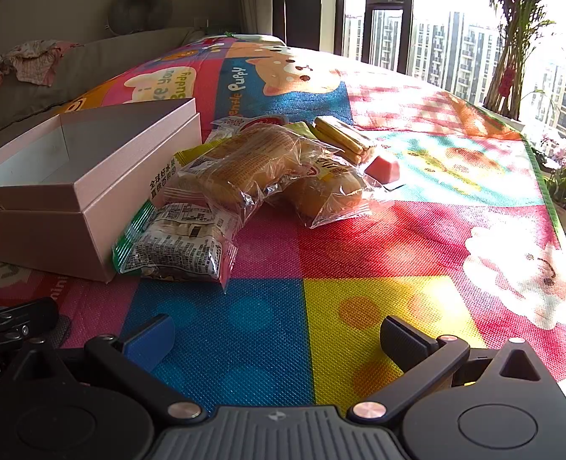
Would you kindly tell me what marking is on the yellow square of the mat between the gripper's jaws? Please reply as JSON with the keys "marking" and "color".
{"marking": "round dots", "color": "orange"}
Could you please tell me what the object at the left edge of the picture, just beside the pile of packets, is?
An open pinkish box
Distance of the point at (267, 386) from camera < 200 millimeters? Yes or no?
yes
Quick one: depth of the point at (102, 170)?
160 millimeters.
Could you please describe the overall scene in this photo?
A robot gripper with two dark jaws faces a surface covered by a brightly coloured, patchwork-style mat. A pile of packaged food items lies on the mat beside an open pinkish box. Behind it are a grey sofa, some plants and a bright window with tall buildings outside.
400 millimeters — is the snacks at (256, 170) closer than that to the camera? Yes or no?
yes
What is the Euclidean distance between the point at (211, 277) and the snacks at (256, 170)?
approx 74 millimeters
